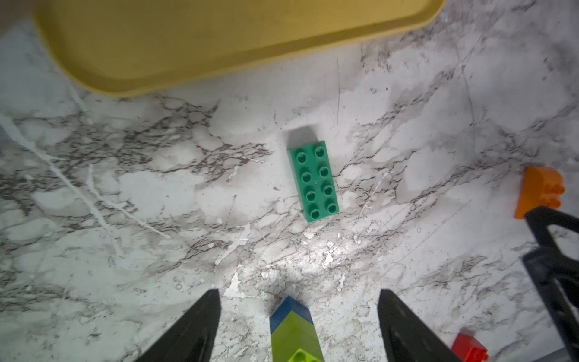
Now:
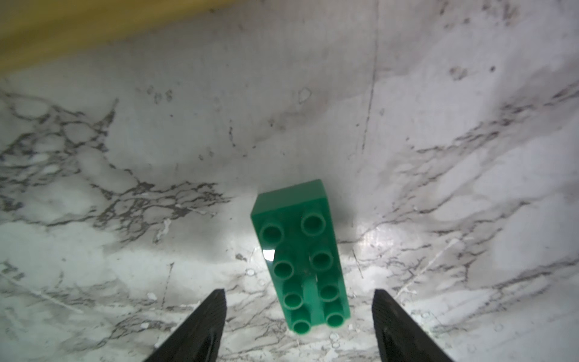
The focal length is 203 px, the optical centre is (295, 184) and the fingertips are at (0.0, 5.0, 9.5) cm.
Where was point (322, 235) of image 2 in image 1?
[324, 157]
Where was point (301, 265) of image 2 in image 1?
[313, 179]
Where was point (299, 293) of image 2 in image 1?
[314, 193]
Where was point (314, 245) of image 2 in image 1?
[318, 167]
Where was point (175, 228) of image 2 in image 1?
[240, 171]
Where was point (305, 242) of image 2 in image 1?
[316, 162]
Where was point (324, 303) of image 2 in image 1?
[325, 202]
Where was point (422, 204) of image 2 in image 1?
[367, 153]
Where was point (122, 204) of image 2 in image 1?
[212, 157]
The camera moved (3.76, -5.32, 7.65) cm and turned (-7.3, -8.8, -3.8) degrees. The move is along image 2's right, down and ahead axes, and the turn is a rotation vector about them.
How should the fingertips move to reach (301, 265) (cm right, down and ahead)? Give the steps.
Same point in image 1: (313, 179)
Lens distortion: small
Without the rotation = (313, 179) rotated by (7.3, 8.8, 3.8) degrees = (347, 155)
Shift in y = 155 − 265 = -110 px
Pixels from centre = 155 − 184 = -29 px
Depth = (focal length × move down − pixels from centre × move ahead) ÷ shift = (203 × (-5.32) − (-29) × 7.65) ÷ (-110) = (-1079.96 − (-221.85)) ÷ (-110) = -858.11 ÷ (-110) = 7.8 cm
Right of the camera ≈ 0.2 cm
Down from the camera ≈ 2.9 cm
Offset = (right, down, depth) − fingertips = (0.2, 2.9, 7.8) − (0.0, 5.0, 9.5) = (0.2, -2.1, -1.7) cm
Would closing now pinch that exact spot? no
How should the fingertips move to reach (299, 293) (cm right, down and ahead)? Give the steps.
Same point in image 1: (314, 193)
Lens distortion: small
Without the rotation = (314, 193) rotated by (7.3, 8.8, 3.8) degrees = (346, 169)
Shift in y = 169 − 293 = -124 px
Pixels from centre = 169 − 184 = -15 px
Depth = (focal length × move down − pixels from centre × move ahead) ÷ shift = (203 × (-5.32) − (-15) × 7.65) ÷ (-124) = (-1079.96 − (-114.75)) ÷ (-124) = -965.21 ÷ (-124) = 7.8 cm
Right of the camera ≈ 0.1 cm
Down from the camera ≈ 3.9 cm
Offset = (right, down, depth) − fingertips = (0.1, 3.9, 7.8) − (0.0, 5.0, 9.5) = (0.1, -1.1, -1.7) cm
Would closing now pinch that exact spot? maybe
